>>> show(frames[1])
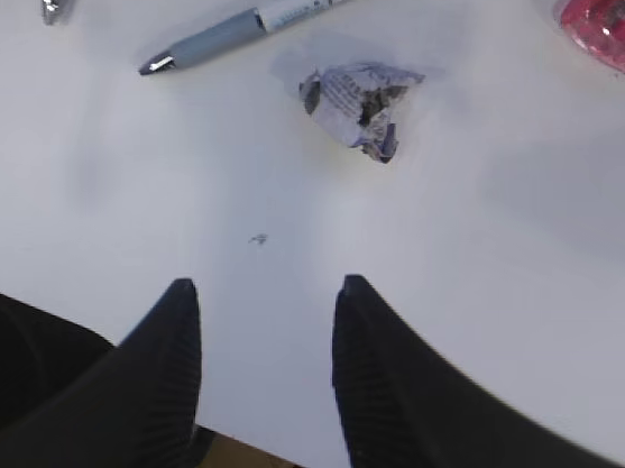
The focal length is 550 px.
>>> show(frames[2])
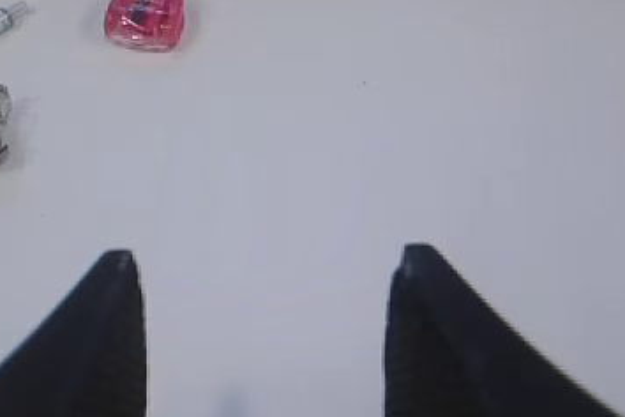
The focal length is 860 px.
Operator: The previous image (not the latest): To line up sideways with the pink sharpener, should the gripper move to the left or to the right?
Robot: right
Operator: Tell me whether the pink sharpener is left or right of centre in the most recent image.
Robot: left
